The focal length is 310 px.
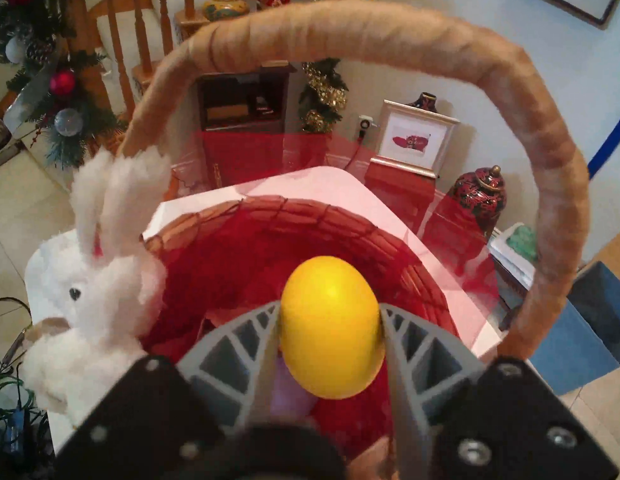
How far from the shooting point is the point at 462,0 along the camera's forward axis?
3.069 feet

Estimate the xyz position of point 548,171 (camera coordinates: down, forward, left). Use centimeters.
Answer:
(-1.7, 6.8, -6.0)

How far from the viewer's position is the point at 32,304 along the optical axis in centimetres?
29.4

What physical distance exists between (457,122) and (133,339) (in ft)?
4.287

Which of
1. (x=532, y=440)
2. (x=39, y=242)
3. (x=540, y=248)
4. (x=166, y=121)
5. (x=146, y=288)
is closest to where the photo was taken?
(x=532, y=440)

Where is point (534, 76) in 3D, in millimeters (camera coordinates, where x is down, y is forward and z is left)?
(-37, 58, -50)

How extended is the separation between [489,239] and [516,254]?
6.76 inches

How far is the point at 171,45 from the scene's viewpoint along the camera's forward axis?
3.643 ft

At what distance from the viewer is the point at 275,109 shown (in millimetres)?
1118

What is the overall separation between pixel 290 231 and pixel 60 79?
83.3 cm

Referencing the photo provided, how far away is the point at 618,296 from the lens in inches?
39.42

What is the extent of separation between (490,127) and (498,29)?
386mm

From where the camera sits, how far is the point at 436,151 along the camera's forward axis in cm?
123.6

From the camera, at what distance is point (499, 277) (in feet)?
3.731

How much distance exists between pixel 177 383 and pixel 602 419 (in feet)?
5.595

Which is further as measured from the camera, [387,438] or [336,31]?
[387,438]

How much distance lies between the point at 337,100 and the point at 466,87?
1.817ft

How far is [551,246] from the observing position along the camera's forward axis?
8.2 cm

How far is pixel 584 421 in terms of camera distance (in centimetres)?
97.4

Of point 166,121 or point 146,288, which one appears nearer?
point 166,121

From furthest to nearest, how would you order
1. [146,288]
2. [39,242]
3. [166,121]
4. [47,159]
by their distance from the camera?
1. [39,242]
2. [47,159]
3. [146,288]
4. [166,121]

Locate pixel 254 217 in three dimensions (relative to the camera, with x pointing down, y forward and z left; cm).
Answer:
(-1.7, 24.8, 4.5)

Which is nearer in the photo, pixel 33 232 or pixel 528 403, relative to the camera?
pixel 528 403
